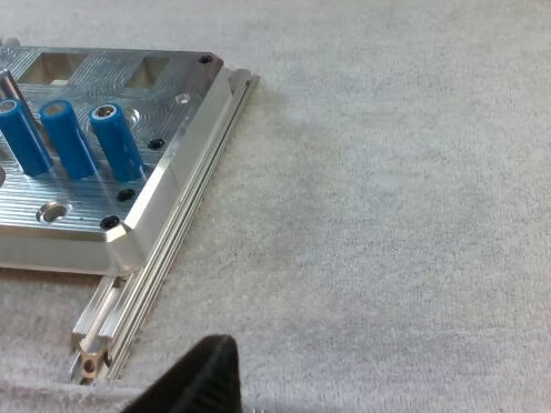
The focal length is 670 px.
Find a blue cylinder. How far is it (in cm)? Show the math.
Pixel: (17, 127)
Endpoints: (4, 100), (39, 173)
Apparent span = sqrt((39 - 4)**2 + (173 - 100)**2) = 81 px
Real span ~ 4.7 cm
Depth = focal length * real span / apparent span = 670 * 4.7 / 81 = 38.9 cm
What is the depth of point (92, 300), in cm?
38.3
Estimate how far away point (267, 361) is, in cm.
37.2
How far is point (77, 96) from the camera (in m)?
0.47
